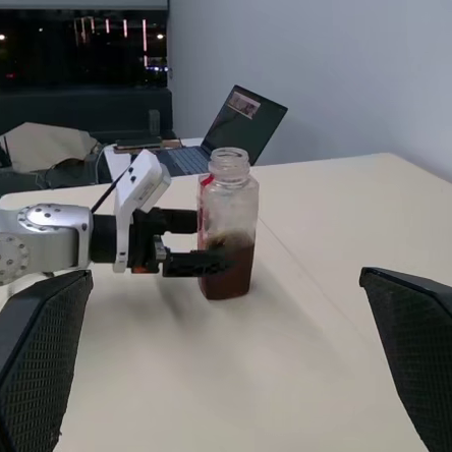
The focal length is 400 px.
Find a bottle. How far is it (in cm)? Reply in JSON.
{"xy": [227, 198], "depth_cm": 39.0}
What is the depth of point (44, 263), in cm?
35.2
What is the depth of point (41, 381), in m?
0.070
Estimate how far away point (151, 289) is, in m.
0.456
